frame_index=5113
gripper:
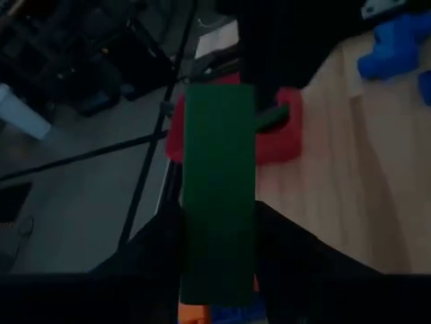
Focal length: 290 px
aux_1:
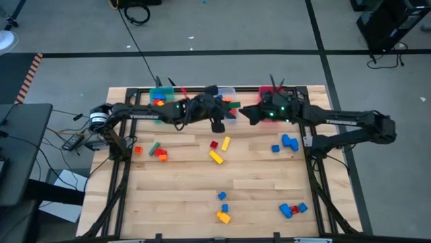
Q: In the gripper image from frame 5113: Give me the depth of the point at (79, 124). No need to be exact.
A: 9 ft
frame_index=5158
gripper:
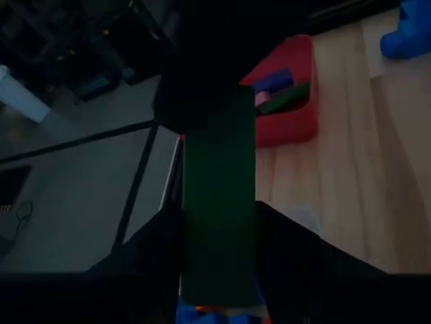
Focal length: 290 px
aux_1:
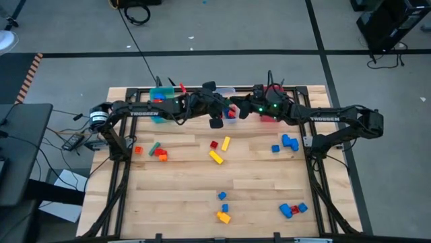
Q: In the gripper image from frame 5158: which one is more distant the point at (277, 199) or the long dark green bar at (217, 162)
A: The point at (277, 199)
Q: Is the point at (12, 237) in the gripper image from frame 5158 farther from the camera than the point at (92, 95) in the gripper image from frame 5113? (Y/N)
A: N
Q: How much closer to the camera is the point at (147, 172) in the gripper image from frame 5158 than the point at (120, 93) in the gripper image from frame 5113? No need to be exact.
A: 3 ft
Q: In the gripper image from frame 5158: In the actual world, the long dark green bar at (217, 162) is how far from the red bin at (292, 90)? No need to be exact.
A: 1 ft
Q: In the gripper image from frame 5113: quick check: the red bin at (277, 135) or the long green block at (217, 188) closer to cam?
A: The long green block
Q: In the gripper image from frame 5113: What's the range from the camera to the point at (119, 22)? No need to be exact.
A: 7 ft
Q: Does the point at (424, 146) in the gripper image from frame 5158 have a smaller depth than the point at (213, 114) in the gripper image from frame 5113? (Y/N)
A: N
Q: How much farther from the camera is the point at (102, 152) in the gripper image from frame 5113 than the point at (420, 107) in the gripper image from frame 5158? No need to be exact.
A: 7 ft
